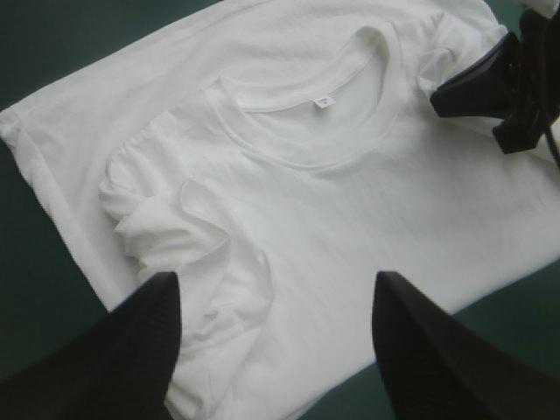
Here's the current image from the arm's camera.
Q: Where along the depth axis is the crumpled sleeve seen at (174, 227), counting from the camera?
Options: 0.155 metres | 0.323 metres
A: 0.323 metres
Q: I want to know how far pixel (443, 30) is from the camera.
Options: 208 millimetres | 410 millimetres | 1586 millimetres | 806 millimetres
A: 410 millimetres
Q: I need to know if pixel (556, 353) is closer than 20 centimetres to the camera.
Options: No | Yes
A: No
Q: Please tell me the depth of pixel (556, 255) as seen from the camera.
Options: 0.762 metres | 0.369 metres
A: 0.369 metres
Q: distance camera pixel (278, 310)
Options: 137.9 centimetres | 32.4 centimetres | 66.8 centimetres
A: 32.4 centimetres
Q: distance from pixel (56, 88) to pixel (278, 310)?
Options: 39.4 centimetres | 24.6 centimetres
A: 24.6 centimetres
